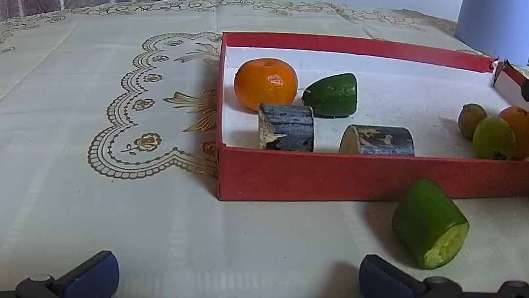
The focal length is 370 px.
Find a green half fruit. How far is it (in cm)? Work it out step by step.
Location: (333, 95)
Endpoints: (302, 102), (357, 93)
Apparent size = √((357 − 302)² + (102 − 93)²) = 56 px
Real size ≈ 3.9 cm
Distance = focal length × real size ÷ apparent size = 370 × 3.9 ÷ 56 = 25.8 cm
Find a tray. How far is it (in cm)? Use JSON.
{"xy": [397, 180], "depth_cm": 17.7}
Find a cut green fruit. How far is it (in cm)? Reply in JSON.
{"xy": [429, 224], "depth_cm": 14.6}
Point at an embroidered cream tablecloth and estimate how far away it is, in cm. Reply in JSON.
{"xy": [29, 152], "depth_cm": 21.8}
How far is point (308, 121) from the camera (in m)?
0.19
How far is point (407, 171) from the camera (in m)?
0.17
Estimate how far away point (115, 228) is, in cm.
17.0
